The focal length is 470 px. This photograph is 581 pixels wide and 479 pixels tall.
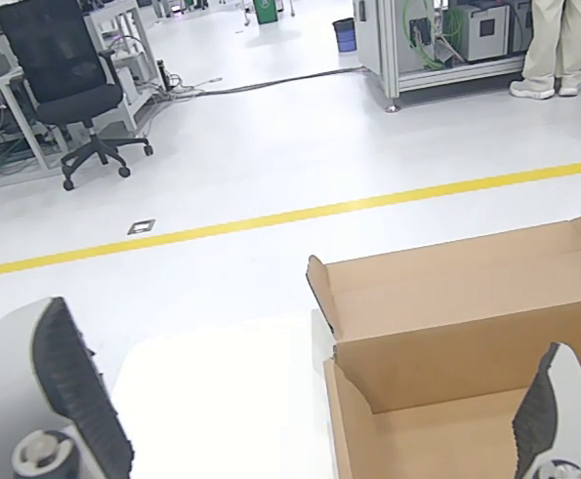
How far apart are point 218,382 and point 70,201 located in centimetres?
280.2

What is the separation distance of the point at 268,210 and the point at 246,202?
168 millimetres

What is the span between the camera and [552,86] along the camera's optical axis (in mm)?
2871

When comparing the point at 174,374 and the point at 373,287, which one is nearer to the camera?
the point at 174,374

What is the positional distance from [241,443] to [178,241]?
6.201 feet

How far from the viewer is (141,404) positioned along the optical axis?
414 mm

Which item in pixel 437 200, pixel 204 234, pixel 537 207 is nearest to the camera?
pixel 537 207

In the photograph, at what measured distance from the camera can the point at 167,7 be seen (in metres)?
6.460

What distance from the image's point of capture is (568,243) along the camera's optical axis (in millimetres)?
528

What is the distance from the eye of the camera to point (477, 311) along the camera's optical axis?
13.78 inches

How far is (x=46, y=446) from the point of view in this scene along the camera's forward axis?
0.079 meters

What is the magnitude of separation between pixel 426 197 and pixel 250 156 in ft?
3.952

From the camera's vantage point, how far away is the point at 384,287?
1.618 feet

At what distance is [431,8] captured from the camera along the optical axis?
9.820ft

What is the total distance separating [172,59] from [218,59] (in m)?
0.578

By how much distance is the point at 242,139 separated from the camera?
3.185 m

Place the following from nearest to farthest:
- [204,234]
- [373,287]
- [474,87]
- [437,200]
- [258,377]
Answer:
[258,377], [373,287], [437,200], [204,234], [474,87]

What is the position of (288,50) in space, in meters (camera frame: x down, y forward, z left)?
(-1.823, 4.891, 0.016)

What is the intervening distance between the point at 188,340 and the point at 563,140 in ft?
7.937

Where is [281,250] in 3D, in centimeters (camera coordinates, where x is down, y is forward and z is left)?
(4.7, 194.9, 3.6)

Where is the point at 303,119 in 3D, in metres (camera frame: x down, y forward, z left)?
(-0.788, 3.284, -0.086)

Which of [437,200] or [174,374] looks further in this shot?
[437,200]
